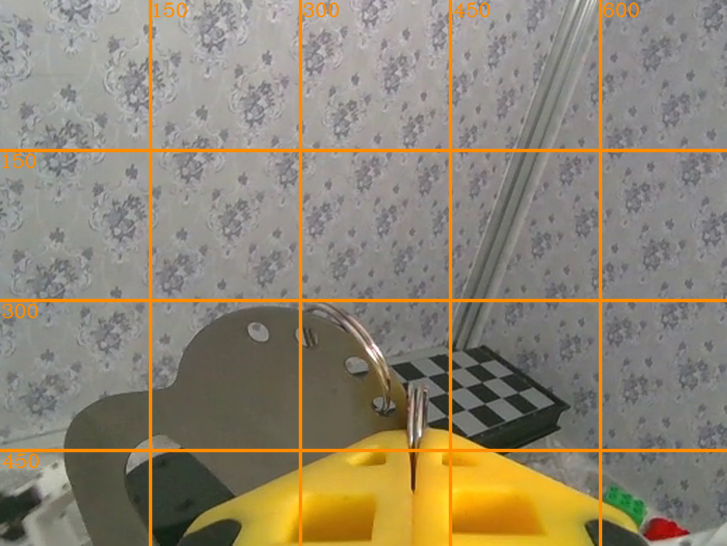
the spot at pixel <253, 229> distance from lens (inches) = 25.6
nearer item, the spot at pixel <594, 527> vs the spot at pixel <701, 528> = spot at pixel <594, 527>
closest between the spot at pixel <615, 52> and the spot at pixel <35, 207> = spot at pixel <35, 207>
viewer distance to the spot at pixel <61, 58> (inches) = 18.1
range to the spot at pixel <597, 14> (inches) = 31.5
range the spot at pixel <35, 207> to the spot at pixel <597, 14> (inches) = 30.9
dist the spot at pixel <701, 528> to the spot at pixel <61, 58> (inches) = 36.9
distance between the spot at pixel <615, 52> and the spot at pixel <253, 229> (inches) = 23.2
